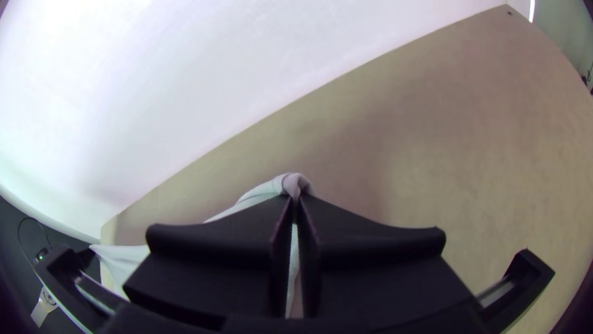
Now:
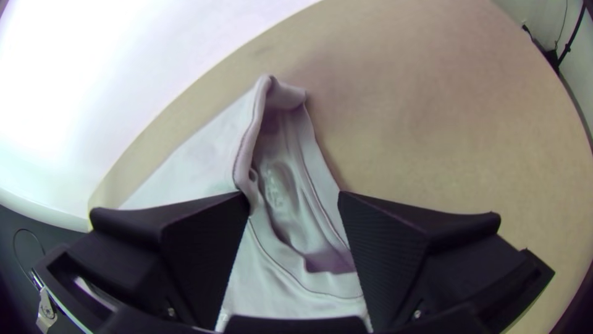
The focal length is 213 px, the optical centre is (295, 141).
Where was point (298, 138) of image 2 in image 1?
hidden
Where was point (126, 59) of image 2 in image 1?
[126, 113]
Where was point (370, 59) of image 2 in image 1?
[463, 174]
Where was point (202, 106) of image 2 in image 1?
[223, 192]
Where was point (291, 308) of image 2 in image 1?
out of view
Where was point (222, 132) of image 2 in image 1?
hidden
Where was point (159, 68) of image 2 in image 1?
[168, 127]
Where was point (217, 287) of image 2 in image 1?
on the gripper
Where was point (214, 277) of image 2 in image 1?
on the gripper
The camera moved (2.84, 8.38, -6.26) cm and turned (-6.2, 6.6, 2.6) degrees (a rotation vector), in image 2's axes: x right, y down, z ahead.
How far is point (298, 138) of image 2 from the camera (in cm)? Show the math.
Same point in image 1: hidden, so can't triangulate
Depth by eye ~ 17.1 cm
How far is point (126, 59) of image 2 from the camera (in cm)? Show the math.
Same point in image 1: (126, 113)
Lens distortion: too large to triangulate
Depth by eye ~ 23.7 cm
